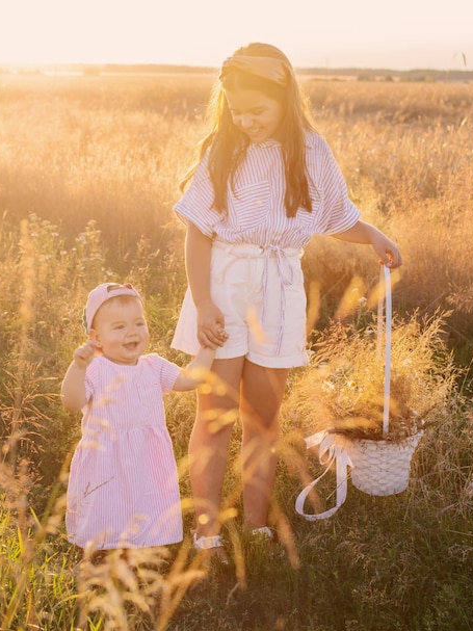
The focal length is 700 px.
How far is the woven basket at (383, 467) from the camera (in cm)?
300.8
